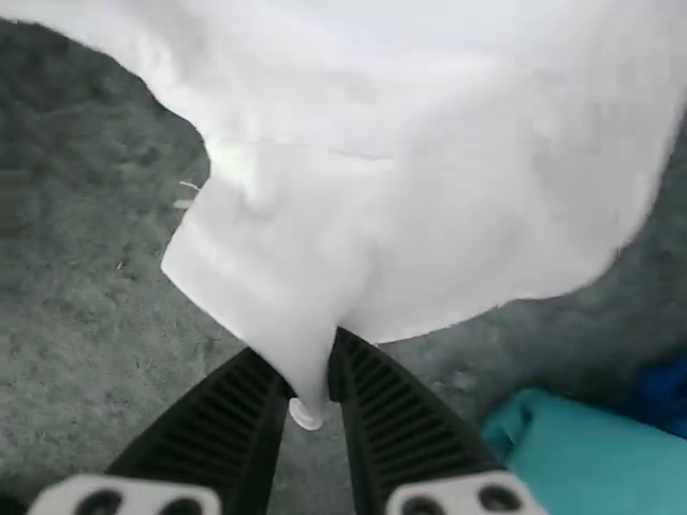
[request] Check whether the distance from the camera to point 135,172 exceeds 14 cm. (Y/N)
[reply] Y
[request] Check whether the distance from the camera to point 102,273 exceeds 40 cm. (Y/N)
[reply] N
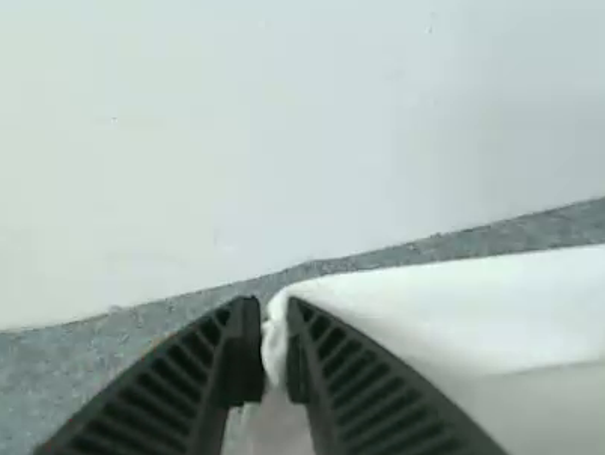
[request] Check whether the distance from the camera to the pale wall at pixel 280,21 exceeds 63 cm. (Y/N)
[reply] N
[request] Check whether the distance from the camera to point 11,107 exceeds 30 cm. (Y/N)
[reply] Y
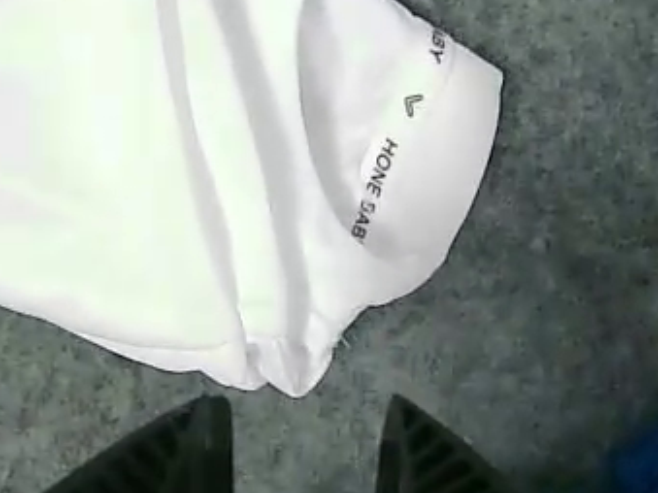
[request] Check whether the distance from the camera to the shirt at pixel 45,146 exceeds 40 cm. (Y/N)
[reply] N
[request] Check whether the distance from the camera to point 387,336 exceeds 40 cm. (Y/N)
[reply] N
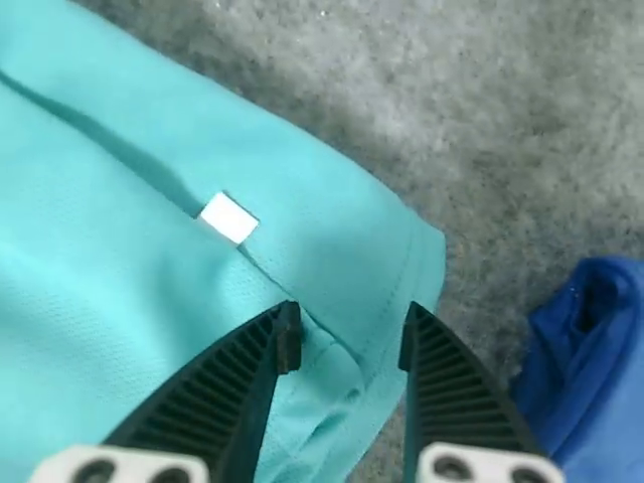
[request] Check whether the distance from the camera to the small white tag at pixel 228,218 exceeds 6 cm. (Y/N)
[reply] Y
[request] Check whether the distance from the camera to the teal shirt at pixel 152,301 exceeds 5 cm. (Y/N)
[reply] Y
